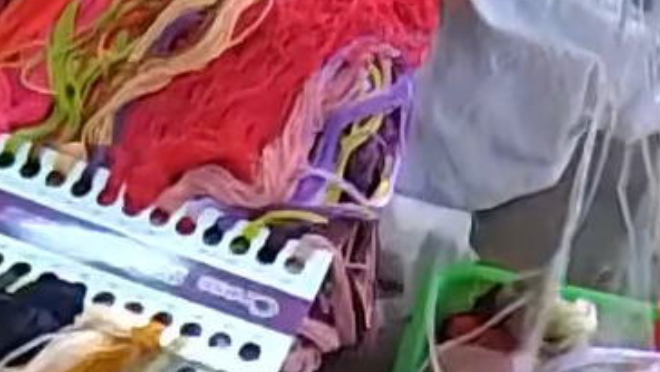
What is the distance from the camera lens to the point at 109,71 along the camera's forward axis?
56.6 cm

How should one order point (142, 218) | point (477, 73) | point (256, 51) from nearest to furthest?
point (142, 218) → point (256, 51) → point (477, 73)

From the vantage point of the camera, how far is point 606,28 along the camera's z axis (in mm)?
1202

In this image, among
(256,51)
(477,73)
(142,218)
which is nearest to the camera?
(142,218)

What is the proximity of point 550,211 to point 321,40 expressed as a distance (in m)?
0.855

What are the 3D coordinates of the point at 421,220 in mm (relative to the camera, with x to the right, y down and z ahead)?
(98, 37, 1208)

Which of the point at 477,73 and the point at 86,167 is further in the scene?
the point at 477,73

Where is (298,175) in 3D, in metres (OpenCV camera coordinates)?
(-0.016, -0.005, 0.550)

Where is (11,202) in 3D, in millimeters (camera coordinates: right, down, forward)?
(-147, 7, 517)

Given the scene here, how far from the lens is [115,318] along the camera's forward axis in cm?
46.9

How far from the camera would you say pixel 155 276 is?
496mm

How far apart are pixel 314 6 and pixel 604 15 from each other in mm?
662

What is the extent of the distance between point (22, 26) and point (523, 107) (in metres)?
0.734

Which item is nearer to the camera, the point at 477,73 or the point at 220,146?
the point at 220,146

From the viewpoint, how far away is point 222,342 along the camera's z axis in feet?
1.558

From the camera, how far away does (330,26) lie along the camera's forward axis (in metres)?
0.608

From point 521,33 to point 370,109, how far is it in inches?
23.81

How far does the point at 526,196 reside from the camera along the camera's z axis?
1.391 metres

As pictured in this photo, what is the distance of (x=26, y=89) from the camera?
55.7 cm

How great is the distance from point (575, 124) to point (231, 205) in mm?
779

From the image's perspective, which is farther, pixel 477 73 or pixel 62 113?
pixel 477 73

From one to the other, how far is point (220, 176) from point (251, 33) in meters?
0.095

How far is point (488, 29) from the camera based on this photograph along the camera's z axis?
3.815ft
